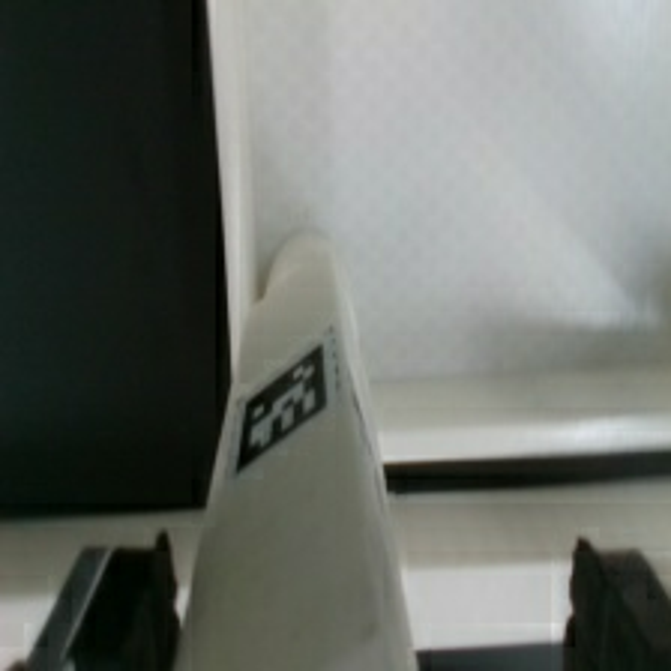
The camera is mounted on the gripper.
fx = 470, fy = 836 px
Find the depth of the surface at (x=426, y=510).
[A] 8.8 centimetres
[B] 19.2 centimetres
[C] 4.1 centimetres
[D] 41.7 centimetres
B
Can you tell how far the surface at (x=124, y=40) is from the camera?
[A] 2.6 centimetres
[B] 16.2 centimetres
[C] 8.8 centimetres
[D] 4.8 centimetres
B
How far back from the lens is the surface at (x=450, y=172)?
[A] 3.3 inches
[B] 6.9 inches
B
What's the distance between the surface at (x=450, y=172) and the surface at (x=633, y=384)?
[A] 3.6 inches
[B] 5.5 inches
A
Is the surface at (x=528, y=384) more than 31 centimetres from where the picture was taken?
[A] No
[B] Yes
A
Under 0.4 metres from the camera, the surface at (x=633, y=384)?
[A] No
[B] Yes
B
